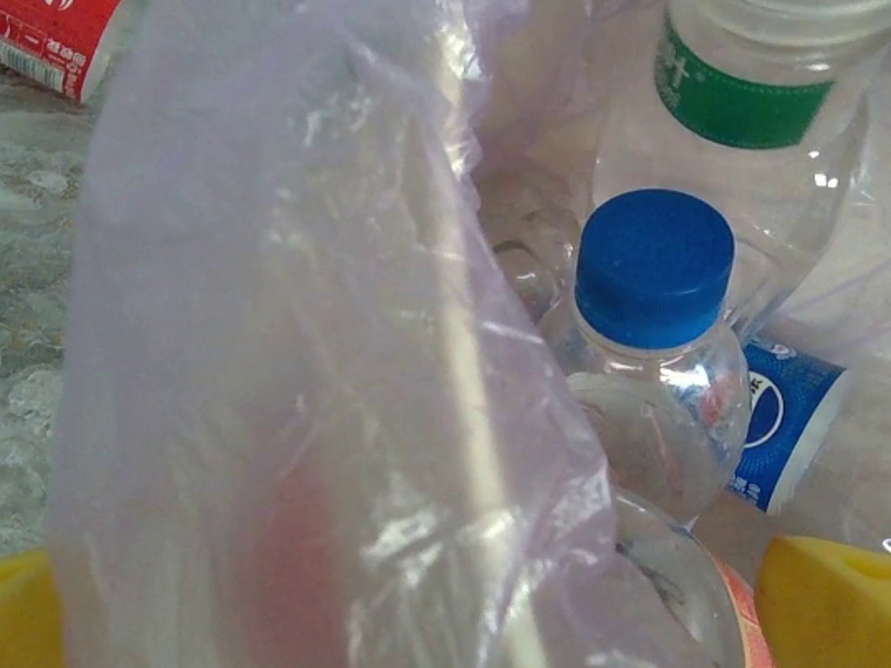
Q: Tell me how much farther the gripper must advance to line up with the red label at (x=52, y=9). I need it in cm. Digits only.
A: 27.3
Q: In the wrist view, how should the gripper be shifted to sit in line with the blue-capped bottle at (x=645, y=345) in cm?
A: 4.4 right, 1.3 up
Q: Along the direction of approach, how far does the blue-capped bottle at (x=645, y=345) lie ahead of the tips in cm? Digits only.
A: 5.0
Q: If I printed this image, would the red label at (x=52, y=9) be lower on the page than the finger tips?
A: no
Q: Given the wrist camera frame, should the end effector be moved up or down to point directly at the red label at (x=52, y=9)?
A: up
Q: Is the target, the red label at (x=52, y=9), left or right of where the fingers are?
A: left
